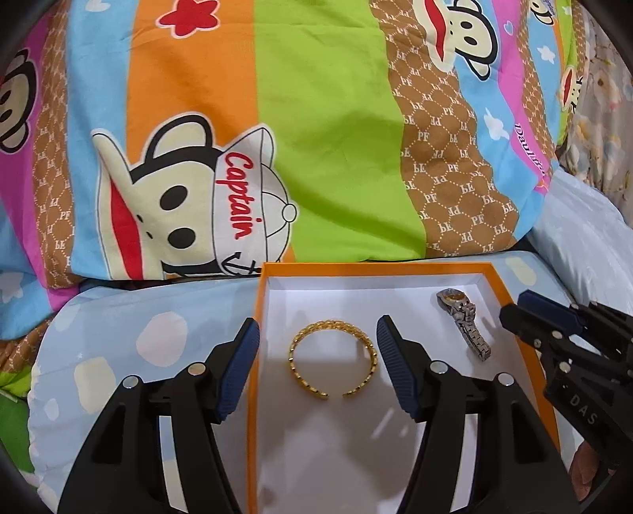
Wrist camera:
From the viewpoint of this photo, the point at (442, 134) is 23.7cm away.
Comparing the point at (417, 448) and the point at (453, 292), the more distant object is the point at (453, 292).
The nearer to the camera, of the point at (441, 338) and the point at (337, 226), is the point at (441, 338).
Relative to the camera, the point at (348, 176) sits at a depth of 22.9cm.
The camera depth at the point at (192, 115) is 17.4cm.
Straight-line distance, the point at (192, 115) to the point at (417, 448): 31.4cm.
